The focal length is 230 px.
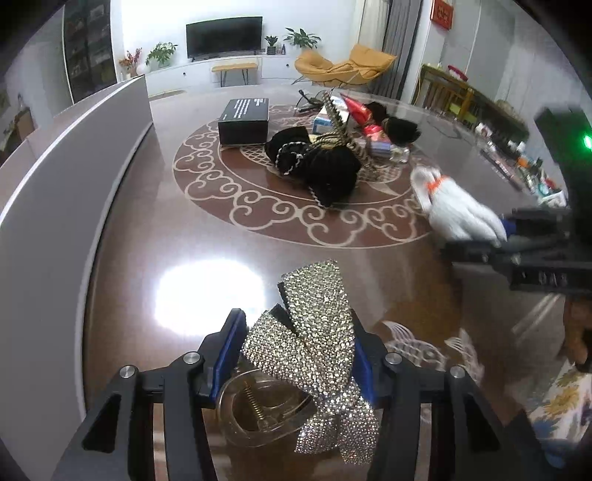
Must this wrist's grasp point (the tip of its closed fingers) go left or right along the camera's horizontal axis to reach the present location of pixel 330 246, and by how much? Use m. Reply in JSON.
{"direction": "right", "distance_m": 0.029}

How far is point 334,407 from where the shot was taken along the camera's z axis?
67 millimetres

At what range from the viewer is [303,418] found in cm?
8.7

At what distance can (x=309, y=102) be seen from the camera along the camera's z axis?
1.103 feet

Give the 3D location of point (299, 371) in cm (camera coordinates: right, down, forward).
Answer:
(0.3, 4.4, 7.9)

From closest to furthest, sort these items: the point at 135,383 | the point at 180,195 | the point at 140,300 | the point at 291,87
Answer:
the point at 135,383 < the point at 140,300 < the point at 180,195 < the point at 291,87

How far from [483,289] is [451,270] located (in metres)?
0.04

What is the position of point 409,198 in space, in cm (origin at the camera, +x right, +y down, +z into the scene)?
(12.2, -5.9, 20.4)

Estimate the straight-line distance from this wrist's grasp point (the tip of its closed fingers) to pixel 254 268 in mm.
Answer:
38

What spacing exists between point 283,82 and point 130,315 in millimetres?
2901

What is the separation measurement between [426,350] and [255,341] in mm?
109

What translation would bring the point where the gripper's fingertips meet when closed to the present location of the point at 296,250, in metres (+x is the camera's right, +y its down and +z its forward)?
(0.004, -0.039, 0.025)

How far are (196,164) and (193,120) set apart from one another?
0.490ft

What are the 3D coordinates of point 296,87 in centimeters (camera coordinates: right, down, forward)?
(1.5, -39.9, 43.1)

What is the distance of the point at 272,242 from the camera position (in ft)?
0.52

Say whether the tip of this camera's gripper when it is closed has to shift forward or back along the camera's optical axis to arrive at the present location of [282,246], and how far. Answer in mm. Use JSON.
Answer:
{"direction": "forward", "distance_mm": 27}

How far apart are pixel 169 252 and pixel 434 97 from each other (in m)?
2.56

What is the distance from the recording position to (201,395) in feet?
0.20

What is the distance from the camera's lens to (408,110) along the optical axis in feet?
1.46

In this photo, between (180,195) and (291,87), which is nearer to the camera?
(180,195)

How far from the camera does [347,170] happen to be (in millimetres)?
182

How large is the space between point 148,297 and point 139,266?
0.094 feet

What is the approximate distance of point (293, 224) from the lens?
169 millimetres

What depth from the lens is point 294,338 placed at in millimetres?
89

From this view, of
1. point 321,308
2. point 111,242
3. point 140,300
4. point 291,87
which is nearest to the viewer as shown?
point 321,308

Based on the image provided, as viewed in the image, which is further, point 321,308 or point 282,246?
point 282,246

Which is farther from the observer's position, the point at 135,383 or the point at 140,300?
the point at 140,300
